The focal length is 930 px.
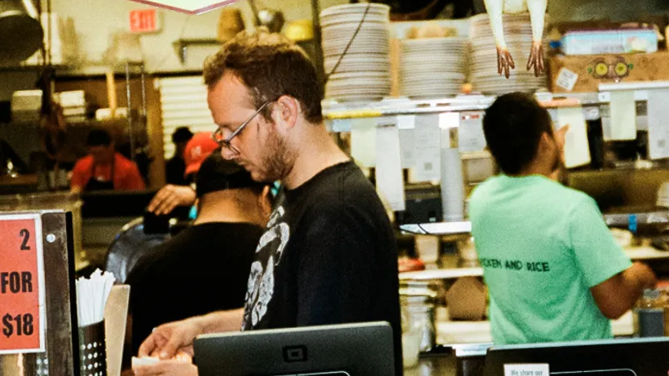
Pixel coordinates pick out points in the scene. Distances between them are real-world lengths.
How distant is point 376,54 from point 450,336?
4.36 ft

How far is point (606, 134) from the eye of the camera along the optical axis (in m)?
4.36

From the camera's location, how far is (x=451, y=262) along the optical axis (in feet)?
15.9

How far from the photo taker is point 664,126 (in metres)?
4.19

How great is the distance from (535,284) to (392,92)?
148cm

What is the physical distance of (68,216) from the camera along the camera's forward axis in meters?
1.76

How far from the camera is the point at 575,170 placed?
560cm

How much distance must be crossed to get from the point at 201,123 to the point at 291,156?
7088mm

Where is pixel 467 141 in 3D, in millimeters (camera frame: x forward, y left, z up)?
(4266, -615, 218)

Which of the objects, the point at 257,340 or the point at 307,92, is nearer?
the point at 257,340

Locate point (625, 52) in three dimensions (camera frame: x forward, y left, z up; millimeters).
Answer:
(4279, -1366, 635)

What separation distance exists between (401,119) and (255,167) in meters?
1.81

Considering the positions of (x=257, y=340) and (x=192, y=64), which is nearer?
(x=257, y=340)

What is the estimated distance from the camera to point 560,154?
381 centimetres

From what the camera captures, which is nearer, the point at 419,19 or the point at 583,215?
the point at 583,215

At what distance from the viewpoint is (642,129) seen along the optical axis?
5.06 m

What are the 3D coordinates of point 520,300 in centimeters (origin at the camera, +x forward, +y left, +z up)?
(326, -66, -40)

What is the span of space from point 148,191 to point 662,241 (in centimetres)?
438

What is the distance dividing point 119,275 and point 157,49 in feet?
15.8

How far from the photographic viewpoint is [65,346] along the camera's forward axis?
1.78 m

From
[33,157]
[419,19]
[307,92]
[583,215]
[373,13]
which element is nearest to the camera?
[307,92]

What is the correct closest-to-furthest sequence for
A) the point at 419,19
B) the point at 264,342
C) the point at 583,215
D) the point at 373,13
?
1. the point at 264,342
2. the point at 583,215
3. the point at 373,13
4. the point at 419,19

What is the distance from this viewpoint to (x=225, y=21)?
7160 mm
